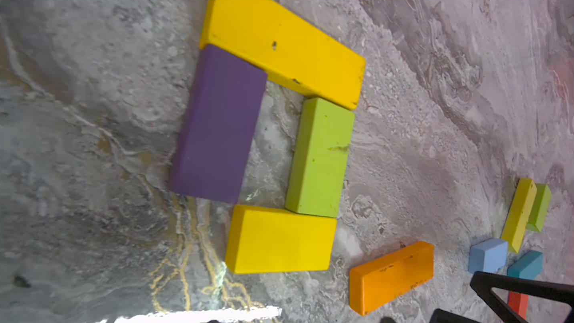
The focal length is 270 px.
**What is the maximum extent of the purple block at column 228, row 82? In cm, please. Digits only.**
5.9

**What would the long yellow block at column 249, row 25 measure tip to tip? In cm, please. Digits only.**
9.0

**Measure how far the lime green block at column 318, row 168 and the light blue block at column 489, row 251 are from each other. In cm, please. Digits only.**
25.5

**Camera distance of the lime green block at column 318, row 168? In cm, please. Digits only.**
15.0

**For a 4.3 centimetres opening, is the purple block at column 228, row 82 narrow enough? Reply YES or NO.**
YES

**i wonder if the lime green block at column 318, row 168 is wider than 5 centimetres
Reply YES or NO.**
NO

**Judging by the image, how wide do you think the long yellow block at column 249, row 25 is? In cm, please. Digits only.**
3.2

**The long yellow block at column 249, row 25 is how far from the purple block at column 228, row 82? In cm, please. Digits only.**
2.6

